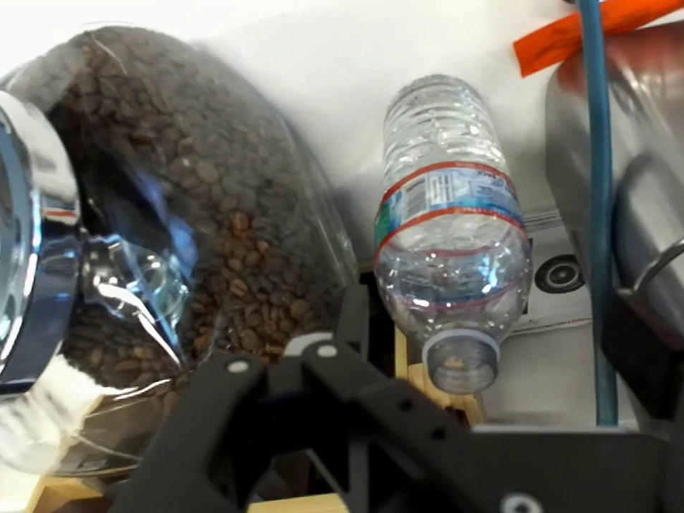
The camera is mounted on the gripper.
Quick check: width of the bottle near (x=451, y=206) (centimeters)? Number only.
6.8
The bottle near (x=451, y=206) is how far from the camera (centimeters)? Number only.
21.7
